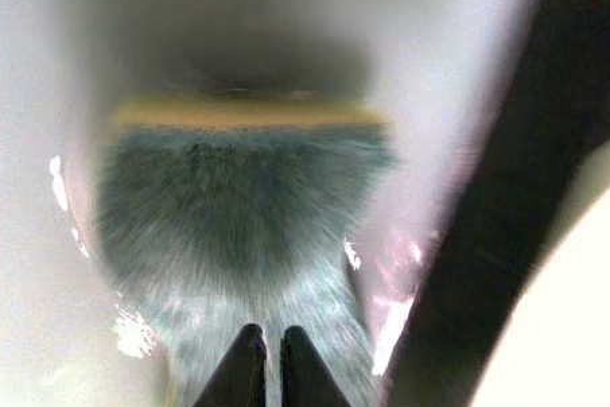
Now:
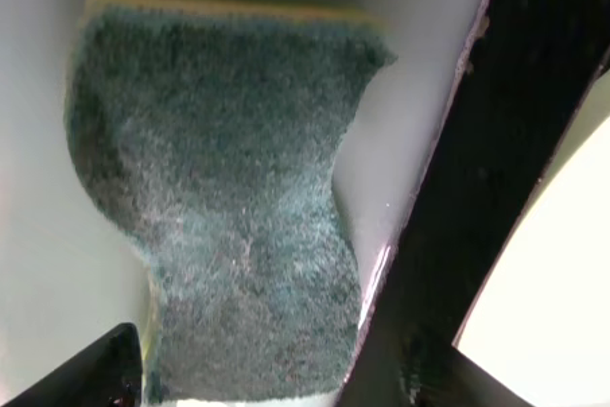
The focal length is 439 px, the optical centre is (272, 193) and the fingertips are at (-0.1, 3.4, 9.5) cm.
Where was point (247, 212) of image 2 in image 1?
[263, 297]
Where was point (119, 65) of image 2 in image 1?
[143, 179]
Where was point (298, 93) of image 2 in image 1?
[308, 195]
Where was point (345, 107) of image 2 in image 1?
[354, 204]
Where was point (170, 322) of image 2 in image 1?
[188, 402]
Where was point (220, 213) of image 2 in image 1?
[236, 298]
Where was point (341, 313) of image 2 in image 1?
[355, 391]
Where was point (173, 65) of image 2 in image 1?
[192, 177]
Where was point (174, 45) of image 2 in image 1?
[193, 161]
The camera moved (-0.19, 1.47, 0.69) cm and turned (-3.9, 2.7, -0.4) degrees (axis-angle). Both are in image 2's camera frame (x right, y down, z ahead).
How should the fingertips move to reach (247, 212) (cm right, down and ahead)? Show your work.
Match in image 1: (263, 297)
Lens distortion: small
With the camera's turn undone = (263, 297) rotated by (3.9, -2.7, 0.4) degrees = (242, 266)
Parallax in y = 266 - 212 = 54 px
Pixels from centre = 266 - 193 = 73 px
Depth = (focal length · move down - pixels from centre · move ahead) / parallax = (439 · 1.47 - 73 · 0.69) / 54 = (645.33 - 50.37) / 54 = 594.96 / 54 = 11.0 cm
Right of the camera = (x - centre x) · depth / focal length = (247 - 272) · 11.0 / 439 = -0.6 cm
Down from the camera = (y - centre y) · depth / focal length = (212 - 193) · 11.0 / 439 = 0.5 cm
Offset = (right, down, depth) - fingertips = (-0.6, 0.5, 11.0) - (-0.1, 3.4, 9.5) = (-0.5, -2.9, 1.5) cm
Between the fingers? no
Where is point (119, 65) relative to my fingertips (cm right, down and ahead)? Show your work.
Match in image 1: (143, 179)
Lens distortion: small
With the camera's turn undone = (143, 179) rotated by (3.9, -2.7, 0.4) degrees = (120, 148)
Parallax in y = 148 - 65 = 83 px
Pixels from centre = 148 - 193 = -45 px
Depth = (focal length · move down - pixels from centre · move ahead) / parallax = (439 · 1.47 - (-45) · 0.69) / 83 = (645.33 - (-31.05)) / 83 = 676.38 / 83 = 8.1 cm
Right of the camera = (x - centre x) · depth / focal length = (119 - 272) · 8.1 / 439 = -2.8 cm
Down from the camera = (y - centre y) · depth / focal length = (65 - 193) · 8.1 / 439 = -2.4 cm
Offset = (right, down, depth) - fingertips = (-2.8, -2.4, 8.1) - (-0.1, 3.4, 9.5) = (-2.7, -5.8, -1.4) cm
Between the fingers? no
